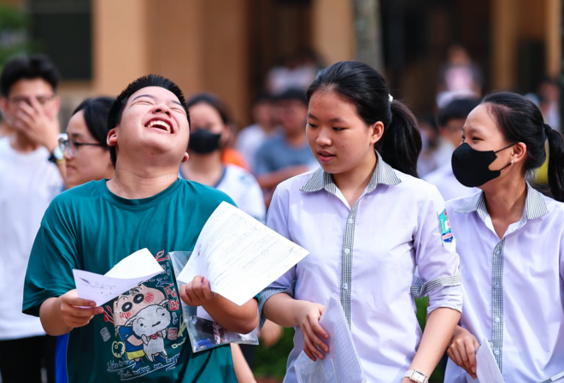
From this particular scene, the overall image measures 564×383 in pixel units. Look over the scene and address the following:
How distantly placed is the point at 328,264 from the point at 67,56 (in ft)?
83.3

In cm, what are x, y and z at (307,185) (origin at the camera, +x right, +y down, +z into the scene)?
(9, -2, 594)

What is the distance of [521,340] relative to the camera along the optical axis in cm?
606

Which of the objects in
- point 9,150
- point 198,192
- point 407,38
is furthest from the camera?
point 407,38

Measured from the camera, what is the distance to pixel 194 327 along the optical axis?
5.33m

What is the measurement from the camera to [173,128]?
5.60m

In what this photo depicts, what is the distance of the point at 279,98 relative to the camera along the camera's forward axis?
657 inches

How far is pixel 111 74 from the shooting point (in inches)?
947

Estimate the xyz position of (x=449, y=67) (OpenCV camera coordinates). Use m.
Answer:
(2.65, -1.96, 25.23)

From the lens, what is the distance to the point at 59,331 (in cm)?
523

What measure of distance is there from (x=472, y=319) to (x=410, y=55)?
30.5 metres

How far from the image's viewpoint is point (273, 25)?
119 ft

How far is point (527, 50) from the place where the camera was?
29.7 metres

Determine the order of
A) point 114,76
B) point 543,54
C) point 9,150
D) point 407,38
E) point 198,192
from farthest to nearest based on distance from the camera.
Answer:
point 407,38 → point 543,54 → point 114,76 → point 9,150 → point 198,192

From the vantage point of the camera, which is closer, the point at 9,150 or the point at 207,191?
the point at 207,191

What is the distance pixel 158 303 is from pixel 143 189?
1.47ft

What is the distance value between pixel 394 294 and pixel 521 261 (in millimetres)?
823

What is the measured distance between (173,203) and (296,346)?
0.78 meters

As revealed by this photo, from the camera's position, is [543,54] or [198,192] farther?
[543,54]

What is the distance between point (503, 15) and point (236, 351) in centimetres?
2448

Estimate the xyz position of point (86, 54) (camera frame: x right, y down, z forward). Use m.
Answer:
(-3.74, -2.63, 30.53)

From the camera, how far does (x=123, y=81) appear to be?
24057 mm
